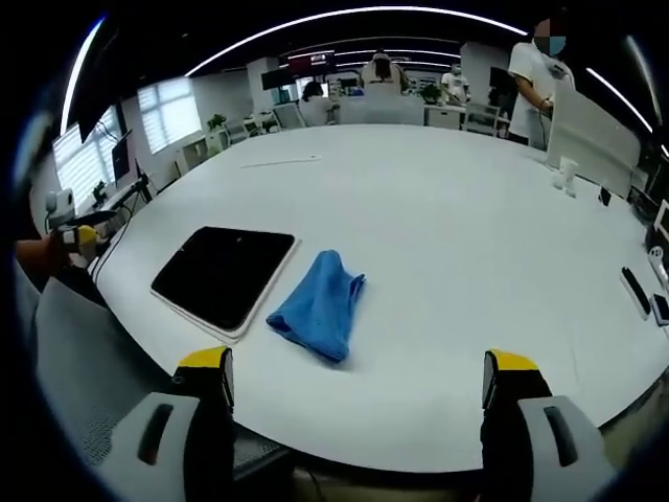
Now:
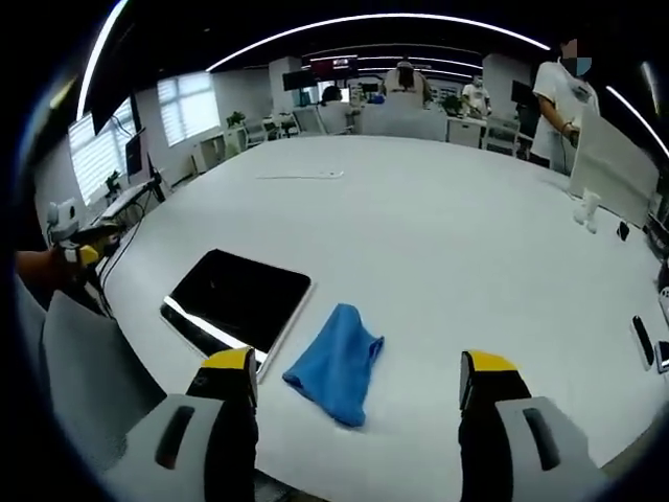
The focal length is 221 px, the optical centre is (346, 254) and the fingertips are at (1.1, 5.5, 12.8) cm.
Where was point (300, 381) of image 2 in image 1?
[284, 320]
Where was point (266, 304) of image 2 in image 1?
[252, 264]
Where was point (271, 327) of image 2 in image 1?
[256, 283]
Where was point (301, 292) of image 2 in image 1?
[285, 249]
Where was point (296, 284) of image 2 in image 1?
[280, 244]
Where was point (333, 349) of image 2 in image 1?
[316, 290]
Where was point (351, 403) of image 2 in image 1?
[335, 337]
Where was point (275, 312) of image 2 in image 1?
[260, 268]
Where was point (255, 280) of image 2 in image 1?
[242, 246]
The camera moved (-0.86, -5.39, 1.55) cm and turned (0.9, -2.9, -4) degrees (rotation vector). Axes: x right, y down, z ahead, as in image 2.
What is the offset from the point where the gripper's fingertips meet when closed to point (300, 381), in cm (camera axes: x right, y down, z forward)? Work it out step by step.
In image 1: (284, 320)
Lens distortion: too large to triangulate
Depth by eye: about 17.1 cm
Right of the camera: about -4.1 cm
Down from the camera: about 11.3 cm
Offset = (right, down, depth) - fingertips = (-4.1, 11.3, 17.1) - (1.1, 5.5, 12.8) = (-5.2, 5.8, 4.3) cm
Between the fingers? no
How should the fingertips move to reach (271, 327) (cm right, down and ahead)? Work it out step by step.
In image 1: (256, 283)
Lens distortion: too large to triangulate
Depth by eye: about 22.8 cm
Right of the camera: about -8.4 cm
Down from the camera: about 8.2 cm
Offset = (right, down, depth) - fingertips = (-8.4, 8.2, 22.8) - (1.1, 5.5, 12.8) = (-9.5, 2.7, 10.0) cm
Between the fingers? no
